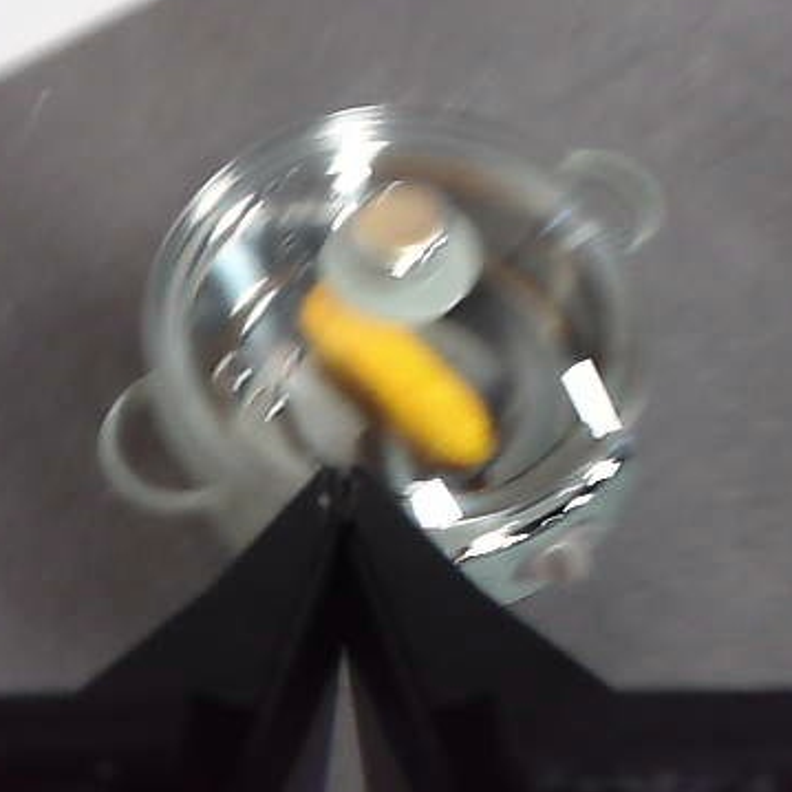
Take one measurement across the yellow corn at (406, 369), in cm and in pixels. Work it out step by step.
True size ≈ 4.8 cm
Opposite edges: (365, 411), (432, 344)
Apparent size = √((432 - 365)² + (411 - 344)²) = 95 px
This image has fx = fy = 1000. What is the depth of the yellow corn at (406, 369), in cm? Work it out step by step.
Distance = focal length × true size / apparent size = 1000 × 4.8 / 95 = 50.5 cm
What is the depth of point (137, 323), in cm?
64.4
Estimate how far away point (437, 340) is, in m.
0.562
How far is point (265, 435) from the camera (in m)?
0.474
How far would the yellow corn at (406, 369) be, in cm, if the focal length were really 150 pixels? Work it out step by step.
Distance = focal length × true size / apparent size = 150 × 4.8 / 95 = 7.6 cm
